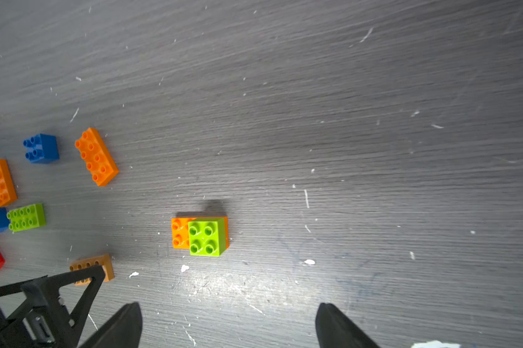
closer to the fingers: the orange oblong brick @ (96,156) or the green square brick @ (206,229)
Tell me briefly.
the green square brick

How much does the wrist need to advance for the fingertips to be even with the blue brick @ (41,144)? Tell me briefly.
Approximately 8.5 inches.

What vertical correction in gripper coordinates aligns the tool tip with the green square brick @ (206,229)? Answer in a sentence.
Move the gripper 1.3 inches down.

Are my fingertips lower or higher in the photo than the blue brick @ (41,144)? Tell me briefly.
The fingertips are lower in the photo.

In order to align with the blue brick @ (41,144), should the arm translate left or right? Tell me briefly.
Looks like left.

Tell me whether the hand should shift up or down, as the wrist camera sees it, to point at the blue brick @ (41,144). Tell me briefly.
Up.

